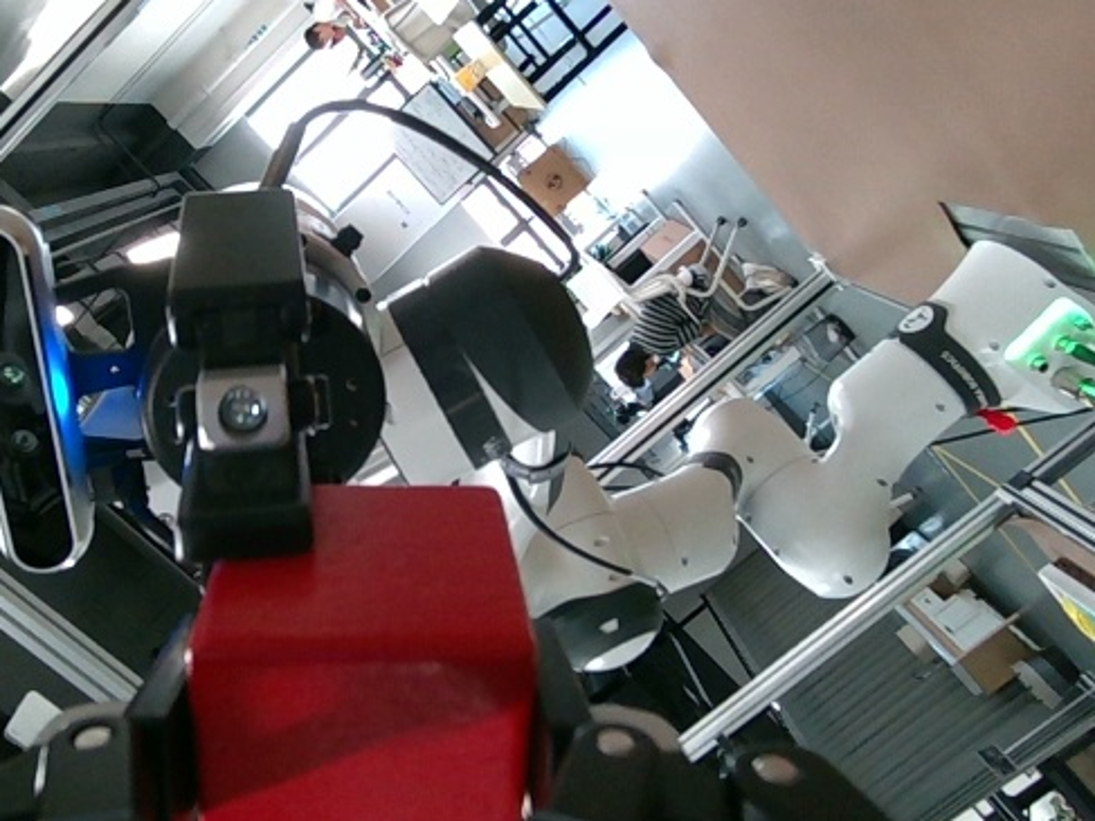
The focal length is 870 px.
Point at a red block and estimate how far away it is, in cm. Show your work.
Pixel: (363, 669)
Edge pixels: (189, 684), (534, 684)
Apparent size = 534 - 189 = 345 px
Physical size: about 4.5 cm
Distance from the camera = focal length * physical size / apparent size = 870 * 4.5 / 345 = 11.3 cm
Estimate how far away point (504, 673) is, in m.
0.115
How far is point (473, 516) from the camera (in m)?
0.145
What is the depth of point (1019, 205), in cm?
81.8
